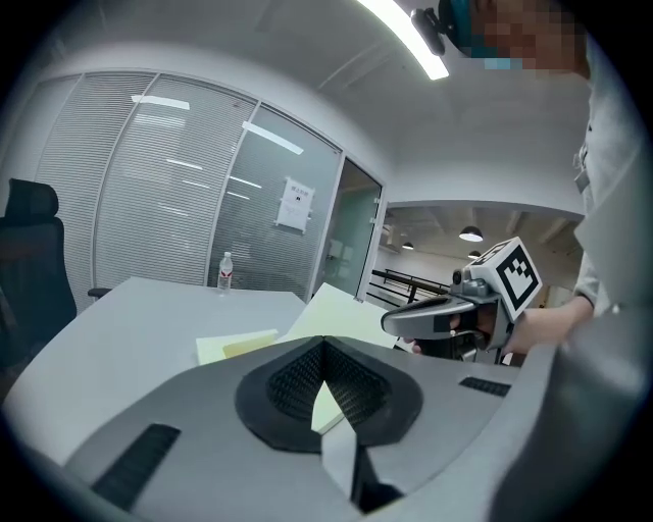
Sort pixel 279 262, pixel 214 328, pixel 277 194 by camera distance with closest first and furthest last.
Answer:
pixel 214 328
pixel 277 194
pixel 279 262

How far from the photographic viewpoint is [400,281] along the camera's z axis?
2095 mm

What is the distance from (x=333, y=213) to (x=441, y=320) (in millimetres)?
1846

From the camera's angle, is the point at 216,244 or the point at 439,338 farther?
the point at 216,244

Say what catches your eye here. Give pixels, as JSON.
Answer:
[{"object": "folder", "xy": [337, 311]}]

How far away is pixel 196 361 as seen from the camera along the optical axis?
279mm

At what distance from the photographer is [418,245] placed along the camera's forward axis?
13.779 feet

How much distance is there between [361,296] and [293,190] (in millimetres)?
1752

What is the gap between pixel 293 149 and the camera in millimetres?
1312

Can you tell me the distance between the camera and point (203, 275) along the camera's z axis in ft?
3.541

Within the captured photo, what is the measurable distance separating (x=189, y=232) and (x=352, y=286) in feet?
6.876

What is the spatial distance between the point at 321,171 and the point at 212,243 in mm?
1303

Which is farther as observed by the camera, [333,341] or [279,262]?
[279,262]

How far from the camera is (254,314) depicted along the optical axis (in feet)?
2.053

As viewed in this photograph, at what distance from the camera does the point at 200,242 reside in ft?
3.358

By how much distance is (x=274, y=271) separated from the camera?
58.27 inches

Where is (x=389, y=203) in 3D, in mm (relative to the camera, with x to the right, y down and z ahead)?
(1067, -974, 2318)

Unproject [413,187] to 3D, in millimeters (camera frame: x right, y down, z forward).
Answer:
(1354, -1146, 1995)
